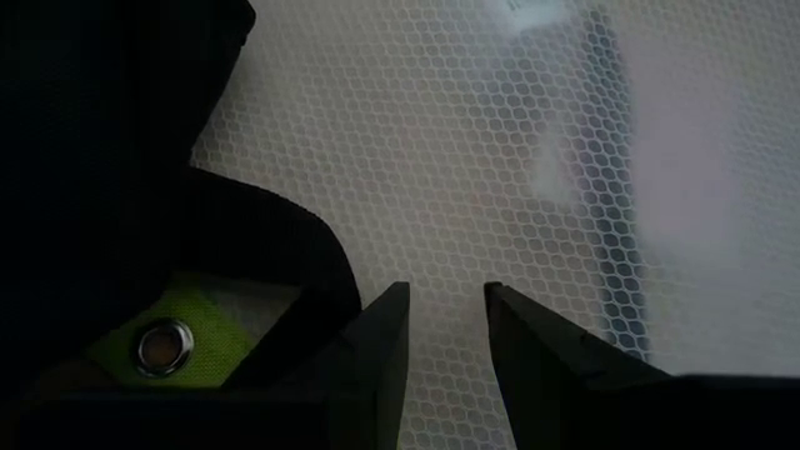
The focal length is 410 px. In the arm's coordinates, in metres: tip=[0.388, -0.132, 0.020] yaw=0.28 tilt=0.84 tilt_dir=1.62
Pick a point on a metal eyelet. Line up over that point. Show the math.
Metal eyelet: pixel (159, 348)
Spot straight below the gripper: (425, 313)
Error right in the picture ≈ -0.072 m
Error up in the picture ≈ -0.013 m
Picture right, in the arm's axes = (cos(yaw), sin(yaw)) = (cos(0.28), sin(0.28)) = (0.961, 0.276)
Picture up, in the arm's axes = (-sin(yaw), cos(yaw)) = (-0.276, 0.961)
Move = error right × picture right + error up × picture up = -0.072 × (0.961, 0.276) + (-0.013) × (-0.276, 0.961) = (-0.066, -0.032) m
New position = tip + move = (0.388, -0.132) + (-0.066, -0.032) = (0.322, -0.164) m
Length of the move = √((-0.066)² + (-0.032)²) = 0.073 m
Lined up to begin with (within 0.02 m)? 0.073 ≥ 0.02, so no
